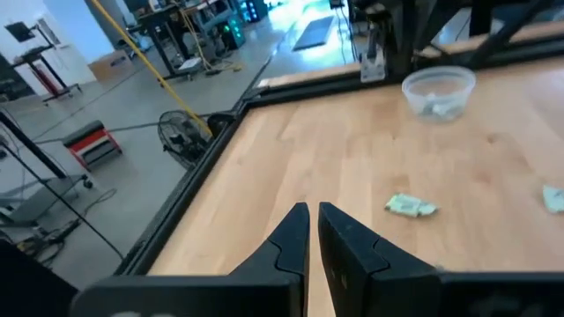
Which one is less deep in the scene, point (x=450, y=237) or point (x=411, y=148)? Return JSON. -> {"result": "point (x=450, y=237)"}
what's the real distance point (x=77, y=55) to point (x=450, y=237)
Report lengths in m. Return JSON. -> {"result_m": 6.62}
Say whether point (x=104, y=89) is located less than 10 meters from the camera that shot this. Return JSON. -> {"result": true}
What's the distance to point (x=53, y=129) from the camera position (m)? Return JSON. -> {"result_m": 3.92}
What's the straight distance from point (x=53, y=129) over to point (x=104, y=89) (m)? Return JSON. -> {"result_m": 1.40}
I need the actual distance from point (x=507, y=260) to point (x=78, y=210), not the on-screen one. Report lengths in m. Return JSON. -> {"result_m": 2.75}
